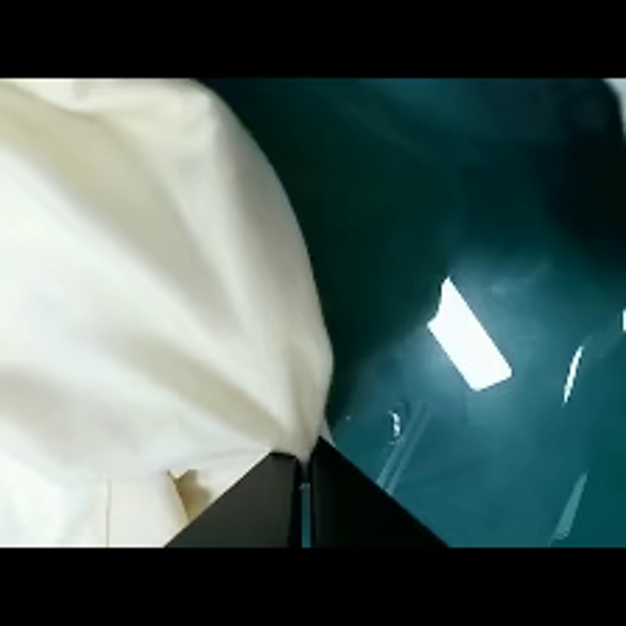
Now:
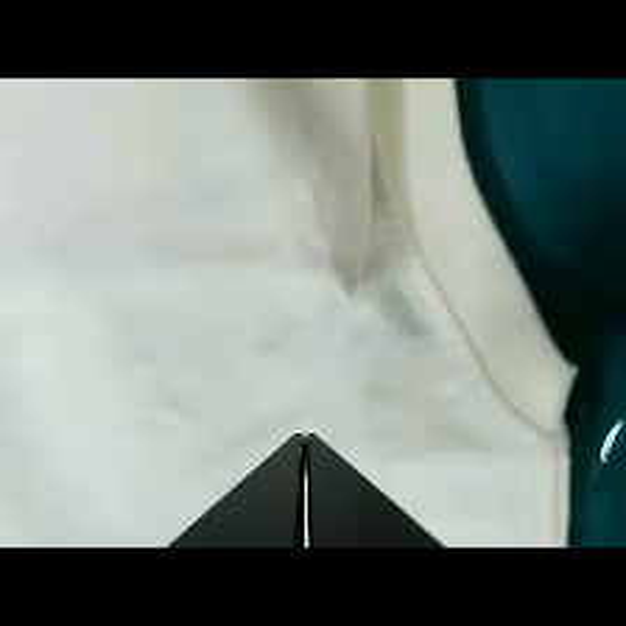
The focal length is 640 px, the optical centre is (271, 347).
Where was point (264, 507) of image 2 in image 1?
on the gripper
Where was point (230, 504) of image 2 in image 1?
on the gripper
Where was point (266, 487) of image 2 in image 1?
on the gripper
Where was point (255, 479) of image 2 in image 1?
on the gripper
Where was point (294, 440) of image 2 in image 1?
on the gripper
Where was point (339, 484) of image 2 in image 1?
on the gripper
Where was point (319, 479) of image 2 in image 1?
on the gripper
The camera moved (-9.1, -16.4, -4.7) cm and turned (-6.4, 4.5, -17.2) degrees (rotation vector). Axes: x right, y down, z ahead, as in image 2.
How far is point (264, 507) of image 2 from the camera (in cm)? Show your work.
Same point in image 1: it moves with the camera, so can't triangulate
Estimated depth ≈ 12.1 cm
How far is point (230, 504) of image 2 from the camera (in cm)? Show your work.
Same point in image 1: it moves with the camera, so can't triangulate
Estimated depth ≈ 12.3 cm
